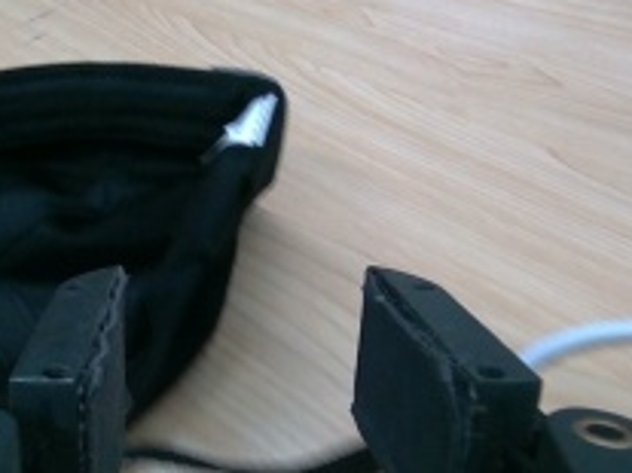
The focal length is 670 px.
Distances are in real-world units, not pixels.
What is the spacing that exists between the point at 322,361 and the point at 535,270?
8.5cm

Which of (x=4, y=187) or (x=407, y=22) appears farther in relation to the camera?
(x=407, y=22)

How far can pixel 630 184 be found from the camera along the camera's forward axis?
28.4 cm

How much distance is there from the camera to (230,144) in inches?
7.50

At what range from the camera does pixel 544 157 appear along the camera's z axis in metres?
0.294

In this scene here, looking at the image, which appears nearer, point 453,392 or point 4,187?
point 453,392

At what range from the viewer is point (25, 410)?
0.067 m

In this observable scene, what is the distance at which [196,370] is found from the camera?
20.8cm

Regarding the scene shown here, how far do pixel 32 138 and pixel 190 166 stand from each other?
6.6 centimetres

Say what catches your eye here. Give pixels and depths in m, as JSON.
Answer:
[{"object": "thin black strap", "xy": [300, 471], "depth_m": 0.186}]

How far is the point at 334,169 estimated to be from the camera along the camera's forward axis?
0.284 meters

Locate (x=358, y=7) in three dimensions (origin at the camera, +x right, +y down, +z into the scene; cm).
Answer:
(2.1, -12.6, 38.6)

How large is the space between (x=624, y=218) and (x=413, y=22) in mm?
161

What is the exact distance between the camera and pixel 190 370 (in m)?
0.208

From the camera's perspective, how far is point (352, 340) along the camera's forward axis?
0.725 feet

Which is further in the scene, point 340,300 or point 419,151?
point 419,151

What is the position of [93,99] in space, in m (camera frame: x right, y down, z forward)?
(-0.086, -0.053, 0.248)
